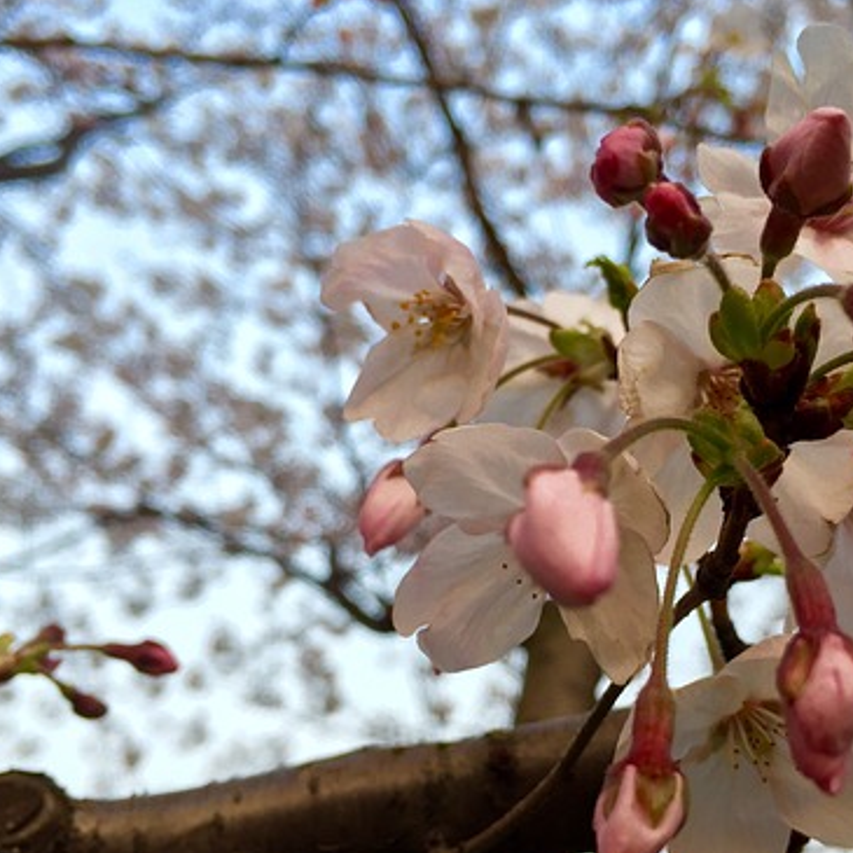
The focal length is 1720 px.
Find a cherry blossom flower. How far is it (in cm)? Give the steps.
Location: (690, 370)
Edges: (671, 538), (727, 258)
Apparent span = √((727 − 671)² + (538 − 258)²) = 286 px
Real span ≈ 3.2 cm
Distance = focal length × real span / apparent span = 1720 × 3.2 / 286 = 19.2 cm
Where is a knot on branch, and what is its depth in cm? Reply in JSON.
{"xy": [5, 819], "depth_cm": 23.6}
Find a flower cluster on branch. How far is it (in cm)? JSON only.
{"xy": [744, 461], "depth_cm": 17.4}
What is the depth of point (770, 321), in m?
0.182
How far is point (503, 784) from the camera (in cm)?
23.2
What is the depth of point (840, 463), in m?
0.189
